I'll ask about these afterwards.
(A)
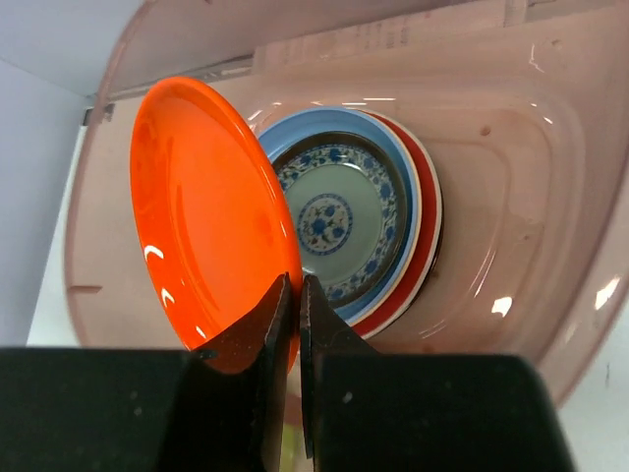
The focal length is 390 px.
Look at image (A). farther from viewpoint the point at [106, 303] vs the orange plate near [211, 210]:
point at [106, 303]
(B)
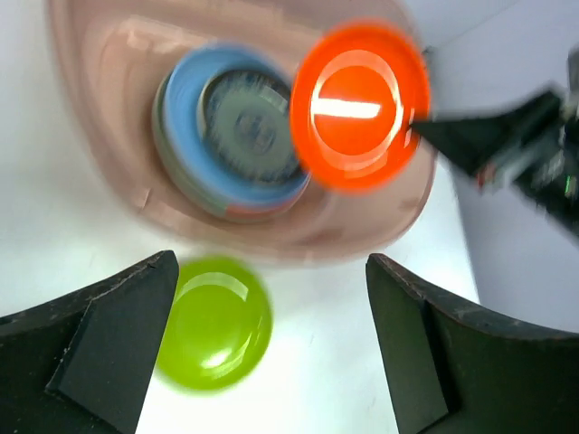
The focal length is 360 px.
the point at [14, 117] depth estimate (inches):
13.5
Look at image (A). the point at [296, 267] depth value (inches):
5.4
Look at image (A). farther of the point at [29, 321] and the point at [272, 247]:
point at [29, 321]
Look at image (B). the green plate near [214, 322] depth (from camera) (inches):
16.2
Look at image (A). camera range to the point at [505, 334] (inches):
11.0
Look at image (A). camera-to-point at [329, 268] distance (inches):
12.3
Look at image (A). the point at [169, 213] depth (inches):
9.0
